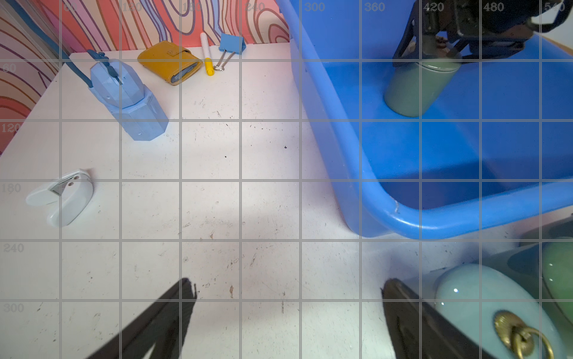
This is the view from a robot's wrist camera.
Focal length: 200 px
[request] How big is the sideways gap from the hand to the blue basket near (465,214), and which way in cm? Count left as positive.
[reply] -11.4
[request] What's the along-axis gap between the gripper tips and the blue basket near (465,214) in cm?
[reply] 4.2
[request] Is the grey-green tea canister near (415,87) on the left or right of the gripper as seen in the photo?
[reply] right
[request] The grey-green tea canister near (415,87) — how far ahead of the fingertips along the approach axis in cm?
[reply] 27.3
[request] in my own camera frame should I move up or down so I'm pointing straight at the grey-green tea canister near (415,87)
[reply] up
